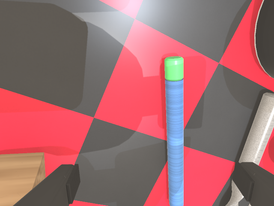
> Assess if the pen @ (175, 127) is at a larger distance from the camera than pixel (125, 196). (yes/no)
No
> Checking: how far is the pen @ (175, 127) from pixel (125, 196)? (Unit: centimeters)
6.3 cm
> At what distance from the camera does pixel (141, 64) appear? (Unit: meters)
0.115 m
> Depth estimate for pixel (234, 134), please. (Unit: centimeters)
14.8 cm
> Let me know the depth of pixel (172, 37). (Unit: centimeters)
11.5 cm
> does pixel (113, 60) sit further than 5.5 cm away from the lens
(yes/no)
Yes
